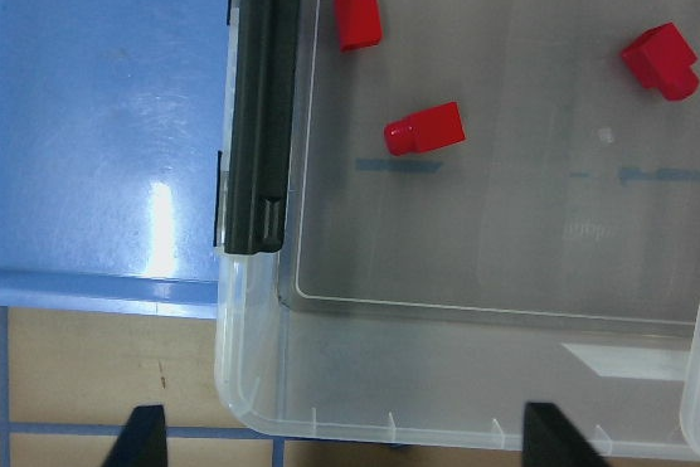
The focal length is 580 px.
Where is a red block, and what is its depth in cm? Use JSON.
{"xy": [356, 1], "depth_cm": 44.0}
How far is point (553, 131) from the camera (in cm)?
48.6
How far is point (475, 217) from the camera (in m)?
0.492
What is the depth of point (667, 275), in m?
0.499
